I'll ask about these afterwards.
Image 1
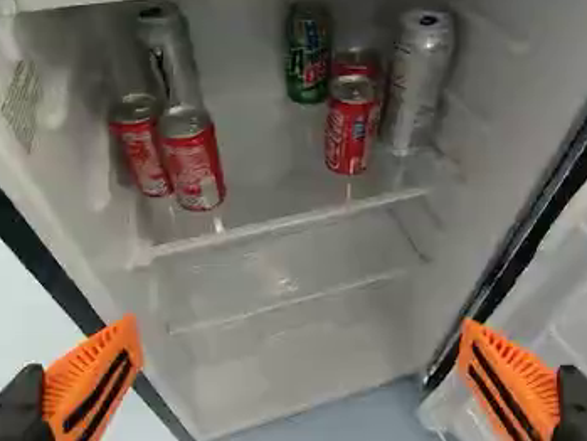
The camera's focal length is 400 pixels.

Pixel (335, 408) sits sixty-seven centimetres from the camera.
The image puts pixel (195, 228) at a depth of forty-seven centimetres.
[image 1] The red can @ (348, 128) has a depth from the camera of forty-six centimetres.
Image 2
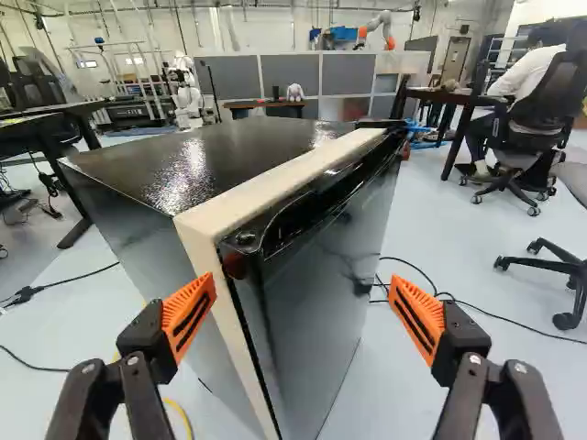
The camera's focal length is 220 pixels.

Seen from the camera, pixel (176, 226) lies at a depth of seventeen centimetres.
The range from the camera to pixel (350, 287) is forty centimetres.
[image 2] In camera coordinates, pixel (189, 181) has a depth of twenty-three centimetres.
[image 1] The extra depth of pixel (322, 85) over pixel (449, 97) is eleven centimetres.
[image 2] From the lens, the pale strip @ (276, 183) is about twenty-one centimetres away.
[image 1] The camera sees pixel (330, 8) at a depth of fifty-four centimetres.
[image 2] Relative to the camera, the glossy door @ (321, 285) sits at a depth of twenty-seven centimetres.
